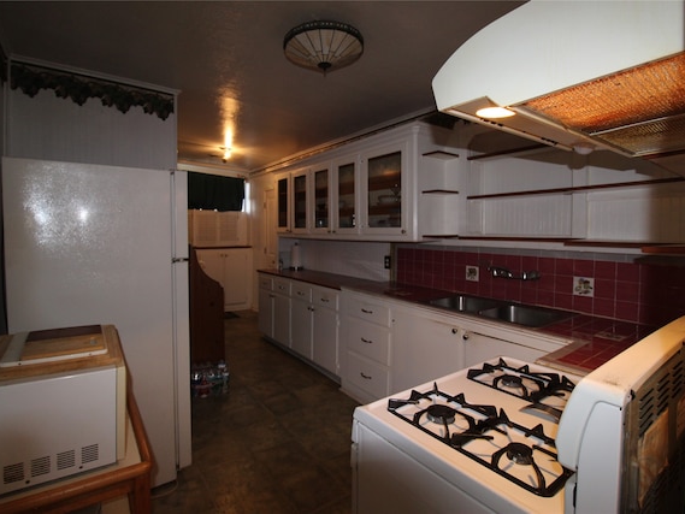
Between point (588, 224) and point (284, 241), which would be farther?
point (284, 241)

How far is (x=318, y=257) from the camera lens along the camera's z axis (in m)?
4.51

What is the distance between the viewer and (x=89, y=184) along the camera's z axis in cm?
167

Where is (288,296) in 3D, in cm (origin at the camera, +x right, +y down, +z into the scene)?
(-58, 43, 387)

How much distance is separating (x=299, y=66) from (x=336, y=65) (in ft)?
1.09

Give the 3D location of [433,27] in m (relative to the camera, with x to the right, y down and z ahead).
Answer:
(0.44, -1.12, 1.75)

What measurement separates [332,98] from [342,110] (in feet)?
0.88

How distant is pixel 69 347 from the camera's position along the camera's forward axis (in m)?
1.09

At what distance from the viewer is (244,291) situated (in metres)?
6.07

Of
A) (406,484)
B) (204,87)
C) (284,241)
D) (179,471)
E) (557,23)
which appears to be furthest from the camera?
(284,241)

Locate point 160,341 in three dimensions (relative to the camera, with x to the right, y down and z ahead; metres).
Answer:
(-0.96, 0.44, 1.90)

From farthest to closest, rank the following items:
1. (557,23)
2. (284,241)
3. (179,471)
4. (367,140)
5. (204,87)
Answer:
(284,241) > (367,140) > (204,87) > (179,471) > (557,23)

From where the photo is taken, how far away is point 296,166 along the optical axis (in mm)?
4102

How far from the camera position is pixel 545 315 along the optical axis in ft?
7.35

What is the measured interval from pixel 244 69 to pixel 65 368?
1918 mm

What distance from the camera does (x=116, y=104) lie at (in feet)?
7.69

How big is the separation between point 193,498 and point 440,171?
264 centimetres

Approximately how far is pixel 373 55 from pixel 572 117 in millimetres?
1625

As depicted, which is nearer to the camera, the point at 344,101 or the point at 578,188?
the point at 578,188

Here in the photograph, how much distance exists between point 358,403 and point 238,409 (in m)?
0.94

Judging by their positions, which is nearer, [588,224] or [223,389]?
[588,224]

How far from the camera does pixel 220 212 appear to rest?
572 centimetres

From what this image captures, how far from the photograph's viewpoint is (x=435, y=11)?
163 cm
